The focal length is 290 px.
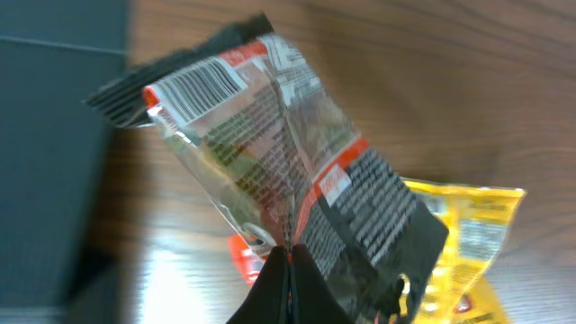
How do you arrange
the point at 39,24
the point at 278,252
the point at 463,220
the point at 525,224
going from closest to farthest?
the point at 278,252 → the point at 39,24 → the point at 463,220 → the point at 525,224

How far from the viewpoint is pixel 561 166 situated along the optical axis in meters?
0.296

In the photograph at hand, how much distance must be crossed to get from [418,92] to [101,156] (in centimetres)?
27.7

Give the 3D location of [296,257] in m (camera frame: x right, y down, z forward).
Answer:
(0.003, 0.027, 0.082)

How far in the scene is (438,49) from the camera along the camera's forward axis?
267mm

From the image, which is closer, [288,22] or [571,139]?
[288,22]

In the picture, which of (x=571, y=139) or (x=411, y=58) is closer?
(x=411, y=58)

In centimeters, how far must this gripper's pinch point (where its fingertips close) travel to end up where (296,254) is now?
1.4

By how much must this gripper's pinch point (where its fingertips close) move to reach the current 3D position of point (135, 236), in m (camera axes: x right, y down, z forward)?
(-0.123, 0.027, 0.143)

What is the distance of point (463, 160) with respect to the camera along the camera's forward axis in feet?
0.915

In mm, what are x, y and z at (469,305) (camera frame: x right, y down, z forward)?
(153, 120, 240)

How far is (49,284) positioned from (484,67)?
16.66 inches

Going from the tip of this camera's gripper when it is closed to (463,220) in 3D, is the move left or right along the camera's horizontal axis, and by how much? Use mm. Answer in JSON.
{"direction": "right", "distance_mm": 156}

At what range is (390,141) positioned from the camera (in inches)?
10.48

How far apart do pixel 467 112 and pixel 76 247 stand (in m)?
0.362

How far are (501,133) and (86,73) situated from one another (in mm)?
372

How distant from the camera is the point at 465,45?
0.888 ft

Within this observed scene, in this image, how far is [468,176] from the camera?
0.281 m

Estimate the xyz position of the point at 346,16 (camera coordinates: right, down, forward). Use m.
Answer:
(0.053, -0.125, 0.252)

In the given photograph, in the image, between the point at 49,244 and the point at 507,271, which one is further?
the point at 507,271

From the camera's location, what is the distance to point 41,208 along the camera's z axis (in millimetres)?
225

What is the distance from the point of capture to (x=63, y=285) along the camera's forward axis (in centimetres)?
23.2

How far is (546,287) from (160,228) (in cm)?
39.1

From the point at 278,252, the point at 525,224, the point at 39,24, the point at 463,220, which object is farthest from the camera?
the point at 525,224

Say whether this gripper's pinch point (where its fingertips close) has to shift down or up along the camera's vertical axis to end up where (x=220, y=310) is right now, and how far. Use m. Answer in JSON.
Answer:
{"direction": "down", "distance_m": 0.096}

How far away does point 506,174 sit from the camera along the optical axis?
287mm

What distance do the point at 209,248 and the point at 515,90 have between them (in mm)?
325
